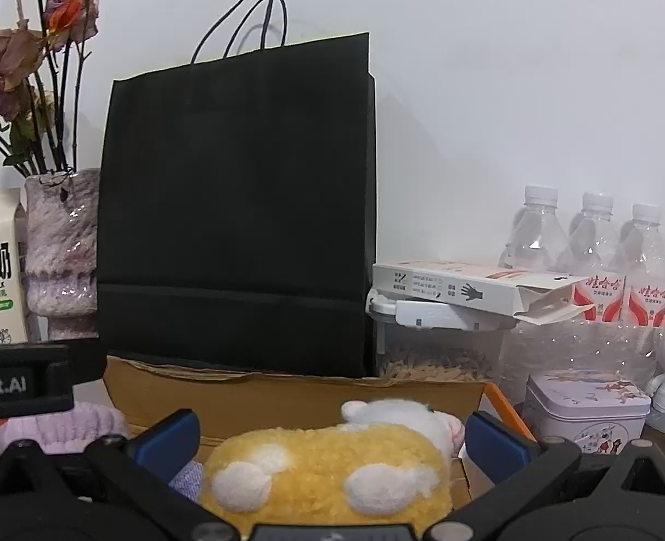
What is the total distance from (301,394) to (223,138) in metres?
0.21

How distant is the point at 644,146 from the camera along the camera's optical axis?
1.098ft

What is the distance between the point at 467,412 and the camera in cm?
28.1

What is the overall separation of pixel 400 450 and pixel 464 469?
17.8 cm

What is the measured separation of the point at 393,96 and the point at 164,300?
291 millimetres

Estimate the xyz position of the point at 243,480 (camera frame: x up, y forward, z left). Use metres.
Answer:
(-0.074, 0.130, 0.032)

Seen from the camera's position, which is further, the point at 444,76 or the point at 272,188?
the point at 444,76

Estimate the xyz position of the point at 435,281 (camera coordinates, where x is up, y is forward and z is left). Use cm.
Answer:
(-0.7, 29.0, -7.5)

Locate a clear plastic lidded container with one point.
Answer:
(436,344)

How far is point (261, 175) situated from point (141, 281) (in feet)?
0.47

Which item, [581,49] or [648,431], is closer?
[648,431]

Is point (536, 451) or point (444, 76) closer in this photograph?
point (536, 451)

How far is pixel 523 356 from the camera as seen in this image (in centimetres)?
33.2

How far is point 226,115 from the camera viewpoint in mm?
303

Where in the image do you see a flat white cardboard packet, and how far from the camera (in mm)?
[470,291], 267 mm

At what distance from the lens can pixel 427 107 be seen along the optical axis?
0.38m

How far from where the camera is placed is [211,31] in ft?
1.33

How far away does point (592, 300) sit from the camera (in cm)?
32.1

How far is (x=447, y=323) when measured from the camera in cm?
28.2
